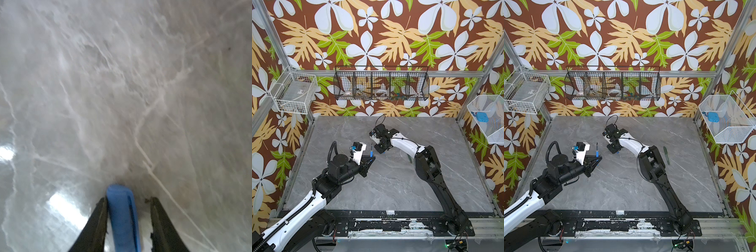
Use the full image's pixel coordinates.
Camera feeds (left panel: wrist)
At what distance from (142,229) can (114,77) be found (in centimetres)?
10.1

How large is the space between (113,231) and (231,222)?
88mm

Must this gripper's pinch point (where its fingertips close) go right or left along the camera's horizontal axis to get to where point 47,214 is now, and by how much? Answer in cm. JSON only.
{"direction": "left", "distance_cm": 5.5}

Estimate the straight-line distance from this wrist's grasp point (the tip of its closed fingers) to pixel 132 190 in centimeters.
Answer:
1.0

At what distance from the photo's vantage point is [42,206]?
9.6 cm

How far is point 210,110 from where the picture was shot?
0.096 m

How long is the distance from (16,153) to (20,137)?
0.010m

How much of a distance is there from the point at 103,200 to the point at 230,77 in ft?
0.372

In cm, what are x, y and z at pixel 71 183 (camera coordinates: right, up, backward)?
(-3.7, -3.6, -9.6)

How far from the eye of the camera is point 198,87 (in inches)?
3.70

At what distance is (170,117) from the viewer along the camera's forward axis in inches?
3.73

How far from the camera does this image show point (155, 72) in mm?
92

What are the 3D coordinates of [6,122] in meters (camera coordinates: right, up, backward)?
(-0.075, 0.002, -0.090)

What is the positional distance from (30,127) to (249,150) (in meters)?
0.150

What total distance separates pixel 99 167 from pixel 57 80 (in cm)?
5.9

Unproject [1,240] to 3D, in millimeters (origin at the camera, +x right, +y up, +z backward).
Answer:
(-84, -73, -97)

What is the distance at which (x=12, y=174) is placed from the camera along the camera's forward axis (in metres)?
0.093

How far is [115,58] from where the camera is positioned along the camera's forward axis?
0.294 feet

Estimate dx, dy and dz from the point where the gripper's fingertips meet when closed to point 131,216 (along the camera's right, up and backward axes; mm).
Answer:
(2, -6, 1)

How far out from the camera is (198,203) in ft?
0.333

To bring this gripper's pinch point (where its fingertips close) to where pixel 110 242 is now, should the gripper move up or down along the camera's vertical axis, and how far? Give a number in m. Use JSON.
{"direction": "down", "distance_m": 0.027}

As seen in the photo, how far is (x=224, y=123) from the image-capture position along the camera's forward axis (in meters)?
0.097
